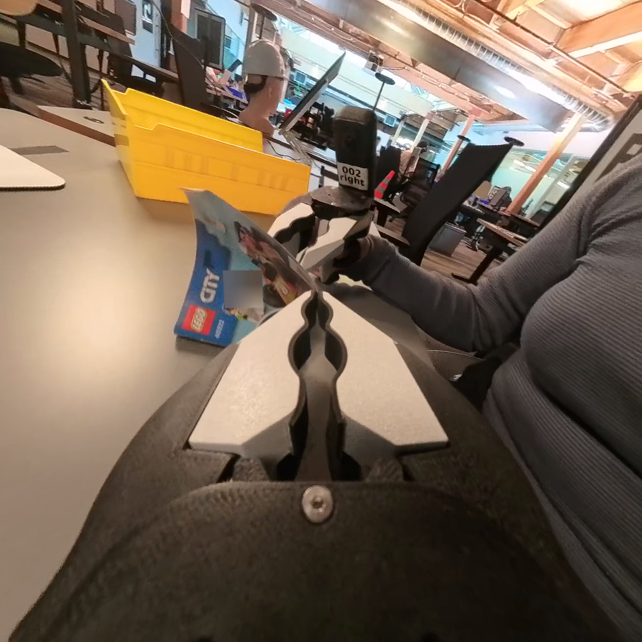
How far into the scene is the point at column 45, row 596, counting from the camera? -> approx. 1.7 inches
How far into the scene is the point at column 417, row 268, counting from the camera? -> approx. 16.0 inches
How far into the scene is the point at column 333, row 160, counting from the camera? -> approx. 69.7 inches
